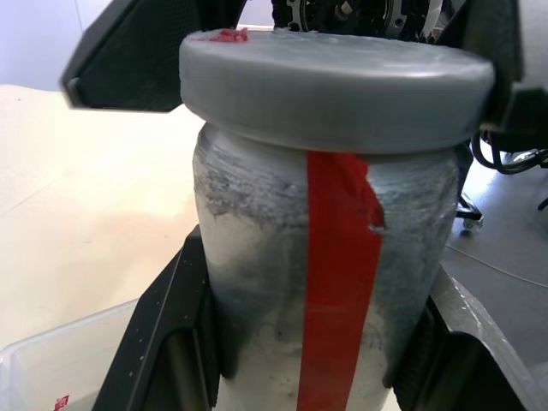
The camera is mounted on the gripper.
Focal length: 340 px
A string stretched from the surface at (x=449, y=297) to the surface at (x=235, y=379) would measure 4.5 centimetres.
The camera is separated from the surface at (x=235, y=379) by 7.0 centimetres.
Along the camera's viewing axis, the surface at (x=68, y=287) is 25.1 centimetres out.
The range offset of the surface at (x=83, y=284) beyond the surface at (x=449, y=297) is 19.0 centimetres.
The distance from the camera to the surface at (x=200, y=259) comes out to 7.0 centimetres.
Along the camera's viewing axis, the surface at (x=238, y=330) is 6.4 centimetres out.
